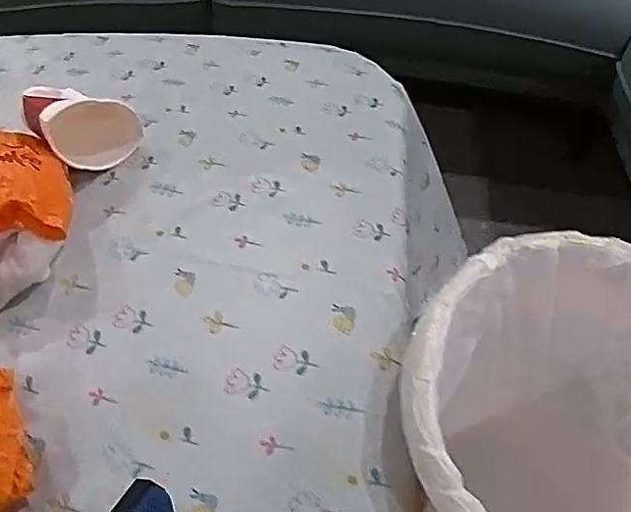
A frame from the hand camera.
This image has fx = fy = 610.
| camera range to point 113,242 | 377mm |
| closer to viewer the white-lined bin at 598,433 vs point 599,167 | the white-lined bin at 598,433 |
